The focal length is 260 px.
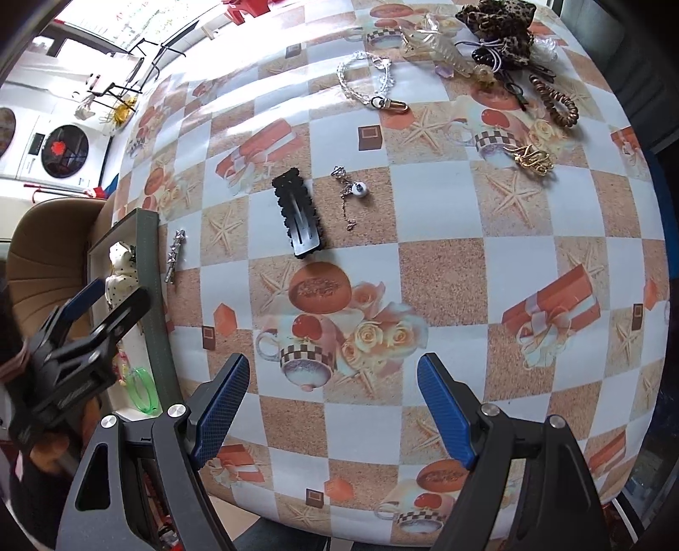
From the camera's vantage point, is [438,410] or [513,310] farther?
[513,310]

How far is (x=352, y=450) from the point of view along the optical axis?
0.202 meters

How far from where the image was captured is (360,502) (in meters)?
0.195

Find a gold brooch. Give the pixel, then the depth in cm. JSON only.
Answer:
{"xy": [530, 159], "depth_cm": 14.8}

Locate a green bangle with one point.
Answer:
(144, 391)

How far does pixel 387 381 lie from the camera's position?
19.3 centimetres

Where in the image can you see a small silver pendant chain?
(348, 192)

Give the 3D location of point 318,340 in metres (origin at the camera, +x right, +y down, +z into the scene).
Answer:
(-0.012, 0.042, 0.210)

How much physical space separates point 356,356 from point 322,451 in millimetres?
103

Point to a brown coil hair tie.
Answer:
[556,104]

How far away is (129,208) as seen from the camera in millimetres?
311

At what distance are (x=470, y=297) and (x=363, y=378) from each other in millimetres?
103

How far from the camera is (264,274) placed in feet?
0.739

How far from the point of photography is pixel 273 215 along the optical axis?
222 millimetres

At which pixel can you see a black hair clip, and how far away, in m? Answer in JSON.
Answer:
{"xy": [299, 214], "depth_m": 0.208}

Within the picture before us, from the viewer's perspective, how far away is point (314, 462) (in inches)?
8.39

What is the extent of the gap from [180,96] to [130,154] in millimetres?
147

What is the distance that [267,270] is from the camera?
22.4 cm

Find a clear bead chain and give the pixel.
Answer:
(366, 83)

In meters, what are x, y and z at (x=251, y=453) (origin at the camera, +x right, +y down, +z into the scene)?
(-0.089, 0.181, 0.237)

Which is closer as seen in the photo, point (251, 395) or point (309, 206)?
point (309, 206)

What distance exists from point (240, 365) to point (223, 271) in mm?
158

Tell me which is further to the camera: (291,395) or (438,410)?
(291,395)
